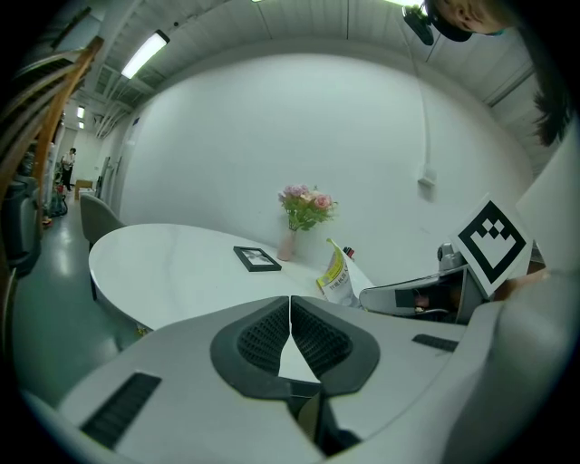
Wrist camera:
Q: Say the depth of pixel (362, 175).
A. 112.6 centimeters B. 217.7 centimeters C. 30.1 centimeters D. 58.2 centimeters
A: D
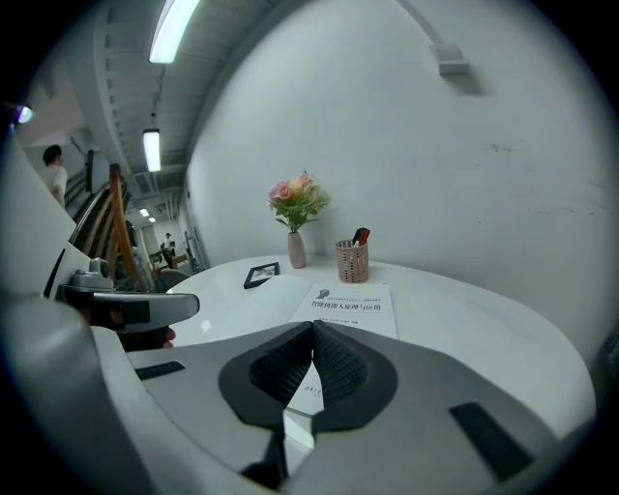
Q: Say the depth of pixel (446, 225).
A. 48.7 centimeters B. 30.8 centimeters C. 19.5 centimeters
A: B
